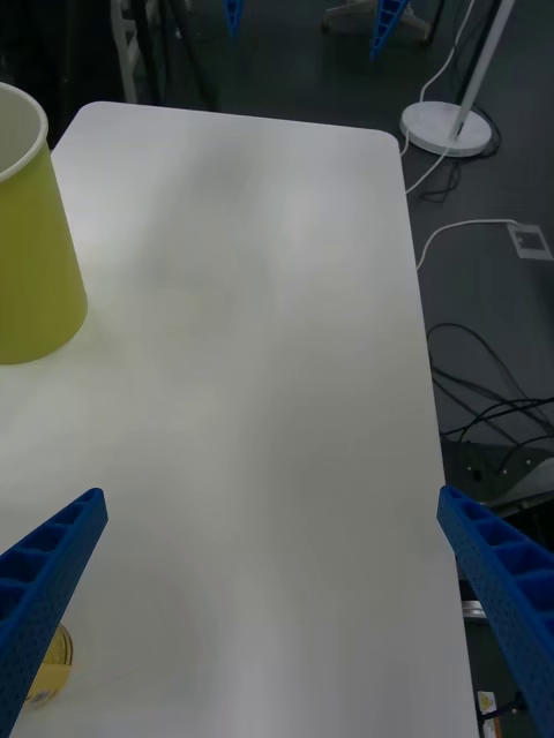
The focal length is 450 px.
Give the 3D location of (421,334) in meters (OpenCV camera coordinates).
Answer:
(0.193, -0.048, 0.597)

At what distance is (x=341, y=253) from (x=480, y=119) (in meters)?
2.330

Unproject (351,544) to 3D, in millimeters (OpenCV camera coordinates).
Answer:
(74, 168, 439)

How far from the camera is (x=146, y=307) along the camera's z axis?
1.936ft

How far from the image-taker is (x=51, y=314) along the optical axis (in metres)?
0.499

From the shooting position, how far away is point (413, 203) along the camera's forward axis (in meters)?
2.069

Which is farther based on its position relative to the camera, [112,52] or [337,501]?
[112,52]

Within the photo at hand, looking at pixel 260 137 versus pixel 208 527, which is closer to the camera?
pixel 208 527

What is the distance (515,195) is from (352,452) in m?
2.160

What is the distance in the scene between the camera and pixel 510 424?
1.437 meters

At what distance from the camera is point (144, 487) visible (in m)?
0.456

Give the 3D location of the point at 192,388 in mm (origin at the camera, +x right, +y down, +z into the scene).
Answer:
(-96, 19, 526)

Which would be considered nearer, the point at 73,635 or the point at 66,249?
the point at 73,635

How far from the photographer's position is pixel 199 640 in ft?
1.261

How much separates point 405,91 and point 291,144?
231.9 centimetres

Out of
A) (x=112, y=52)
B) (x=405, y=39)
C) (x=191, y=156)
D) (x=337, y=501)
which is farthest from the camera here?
(x=405, y=39)

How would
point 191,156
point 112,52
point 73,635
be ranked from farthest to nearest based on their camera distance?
point 112,52
point 191,156
point 73,635

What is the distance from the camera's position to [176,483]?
1.511 ft

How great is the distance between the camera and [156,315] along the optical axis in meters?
0.584

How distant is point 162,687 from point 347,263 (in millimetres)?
549

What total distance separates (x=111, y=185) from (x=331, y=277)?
1.296ft

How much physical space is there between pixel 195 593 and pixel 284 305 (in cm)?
36.3

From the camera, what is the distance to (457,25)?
10.703 ft
